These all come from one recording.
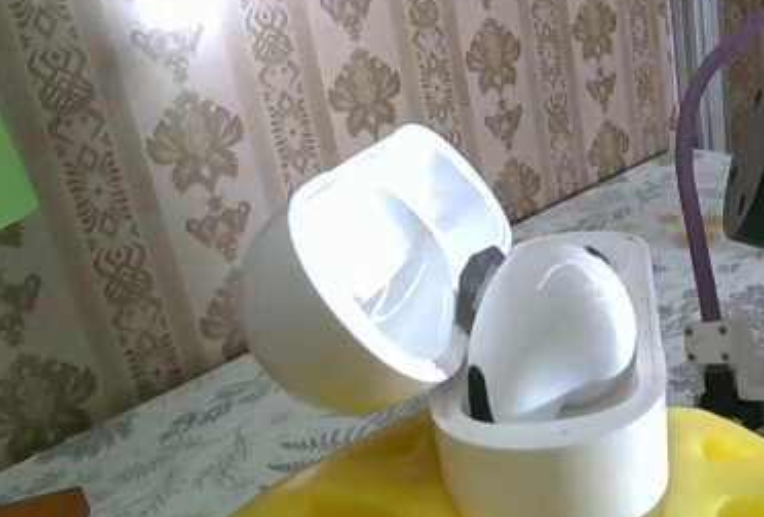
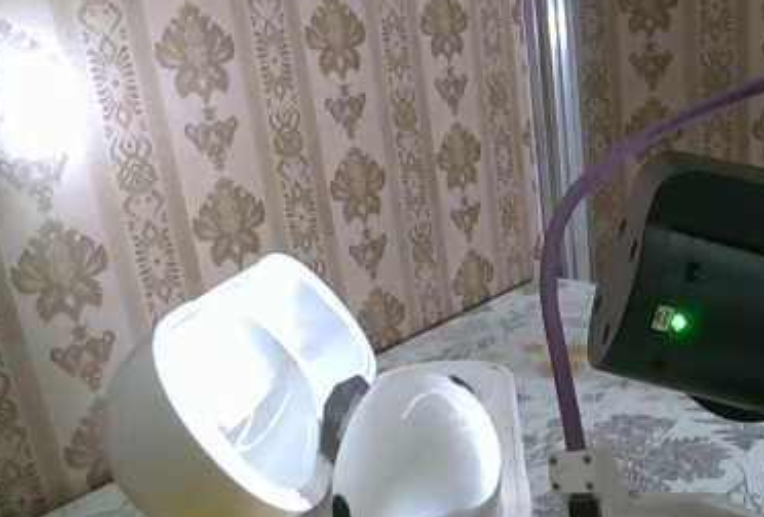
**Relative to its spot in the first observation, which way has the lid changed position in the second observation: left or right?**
Left

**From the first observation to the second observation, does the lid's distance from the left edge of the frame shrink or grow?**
Shrink

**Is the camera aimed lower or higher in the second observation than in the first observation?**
Higher

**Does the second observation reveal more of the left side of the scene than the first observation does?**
No

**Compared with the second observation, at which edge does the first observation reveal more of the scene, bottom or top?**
Bottom

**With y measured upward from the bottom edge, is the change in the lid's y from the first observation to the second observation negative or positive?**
Negative

